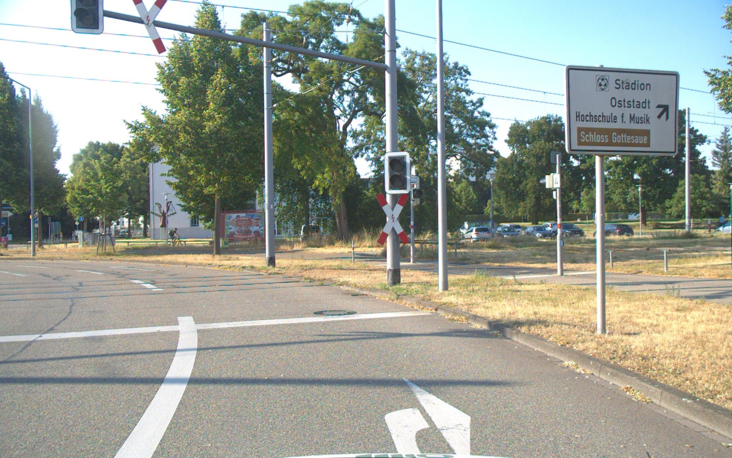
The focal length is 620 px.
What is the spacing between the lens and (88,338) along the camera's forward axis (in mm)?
8815

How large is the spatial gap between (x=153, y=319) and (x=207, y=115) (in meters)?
16.6

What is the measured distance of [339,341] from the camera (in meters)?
8.23

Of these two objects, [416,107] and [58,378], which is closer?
[58,378]

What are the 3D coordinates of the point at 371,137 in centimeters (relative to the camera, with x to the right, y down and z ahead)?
(-6, -589, 4336)

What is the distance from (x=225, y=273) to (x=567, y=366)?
16.1 meters

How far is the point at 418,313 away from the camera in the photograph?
36.0 ft

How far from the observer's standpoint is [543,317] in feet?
30.8

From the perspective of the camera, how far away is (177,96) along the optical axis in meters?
27.3

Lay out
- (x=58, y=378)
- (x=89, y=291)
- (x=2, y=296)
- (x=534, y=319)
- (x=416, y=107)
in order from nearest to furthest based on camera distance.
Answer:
(x=58, y=378) → (x=534, y=319) → (x=2, y=296) → (x=89, y=291) → (x=416, y=107)

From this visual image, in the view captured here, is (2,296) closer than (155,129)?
Yes

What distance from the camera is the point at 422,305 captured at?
11.7m

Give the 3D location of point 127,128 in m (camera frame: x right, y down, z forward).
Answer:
(-11.79, -4.45, 29.63)

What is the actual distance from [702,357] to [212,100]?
880 inches

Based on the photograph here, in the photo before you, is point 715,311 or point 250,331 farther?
point 715,311

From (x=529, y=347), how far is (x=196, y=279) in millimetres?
13695

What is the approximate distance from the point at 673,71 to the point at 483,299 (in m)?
5.09

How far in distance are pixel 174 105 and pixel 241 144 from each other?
3773 millimetres

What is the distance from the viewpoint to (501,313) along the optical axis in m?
9.88

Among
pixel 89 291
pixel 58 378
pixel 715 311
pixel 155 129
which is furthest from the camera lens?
pixel 155 129

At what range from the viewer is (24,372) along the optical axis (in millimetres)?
6763

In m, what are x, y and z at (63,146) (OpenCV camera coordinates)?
(-26.06, -6.34, 51.96)

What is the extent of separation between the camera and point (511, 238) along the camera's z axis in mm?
45248
